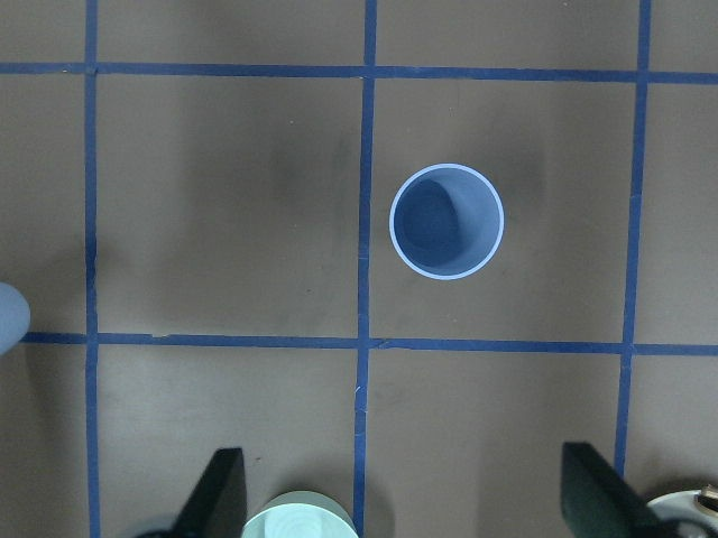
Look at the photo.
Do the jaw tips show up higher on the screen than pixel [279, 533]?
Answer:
yes
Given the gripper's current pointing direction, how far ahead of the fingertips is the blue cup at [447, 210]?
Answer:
about 301 millimetres
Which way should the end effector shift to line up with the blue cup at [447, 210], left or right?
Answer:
right
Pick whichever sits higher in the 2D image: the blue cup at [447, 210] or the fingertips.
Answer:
the blue cup at [447, 210]
